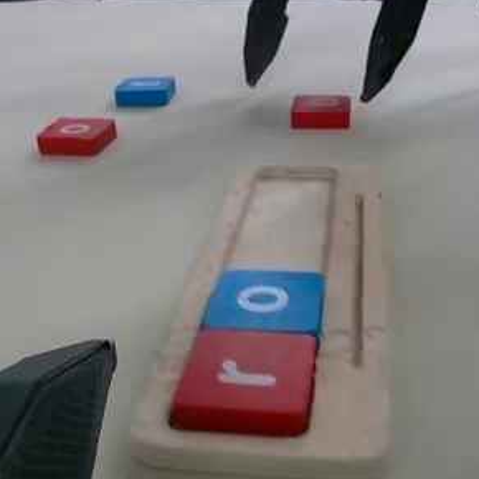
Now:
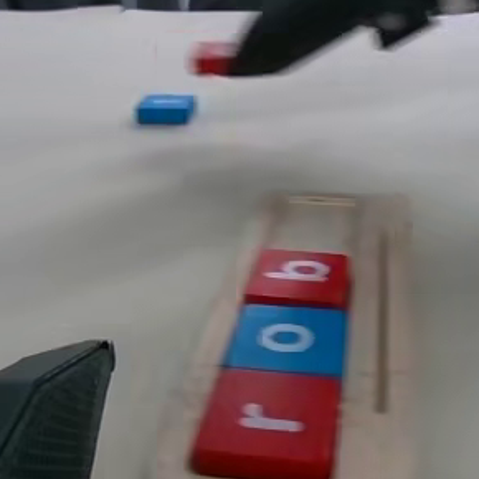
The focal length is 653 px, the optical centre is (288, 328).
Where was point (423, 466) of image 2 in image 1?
[400, 419]
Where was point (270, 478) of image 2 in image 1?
[247, 429]
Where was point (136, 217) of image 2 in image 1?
[116, 194]
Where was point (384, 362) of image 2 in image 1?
[360, 320]
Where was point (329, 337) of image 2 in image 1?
[305, 298]
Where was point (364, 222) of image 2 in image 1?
[340, 192]
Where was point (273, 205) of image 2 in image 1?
[250, 179]
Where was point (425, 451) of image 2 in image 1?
[402, 405]
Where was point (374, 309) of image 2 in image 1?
[350, 272]
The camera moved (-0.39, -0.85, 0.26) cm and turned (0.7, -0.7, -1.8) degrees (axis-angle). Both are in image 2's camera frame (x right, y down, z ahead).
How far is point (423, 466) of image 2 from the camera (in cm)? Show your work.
In image 1: (400, 419)
Lens distortion: small
Corrected for the turn = (400, 419) rotated by (-0.7, 0.7, 1.8) degrees = (405, 431)
Parallax in y = 431 - 466 = -35 px
Pixels from centre = 431 - 328 = 103 px
Depth = (focal length · move down - pixels from centre · move ahead) / parallax = (653 · (-0.85) - 103 · 0.26) / (-35) = (-555.05 - 26.78) / (-35) = -581.83 / (-35) = 16.6 cm
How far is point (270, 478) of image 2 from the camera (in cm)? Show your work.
In image 1: (247, 429)
Lens distortion: small
Corrected for the turn = (247, 429) rotated by (-0.7, 0.7, 1.8) degrees = (252, 436)
Parallax in y = 436 - 478 = -42 px
Pixels from centre = 436 - 328 = 108 px
Depth = (focal length · move down - pixels from centre · move ahead) / parallax = (653 · (-0.85) - 108 · 0.26) / (-42) = (-555.05 - 28.08) / (-42) = -583.13 / (-42) = 13.9 cm
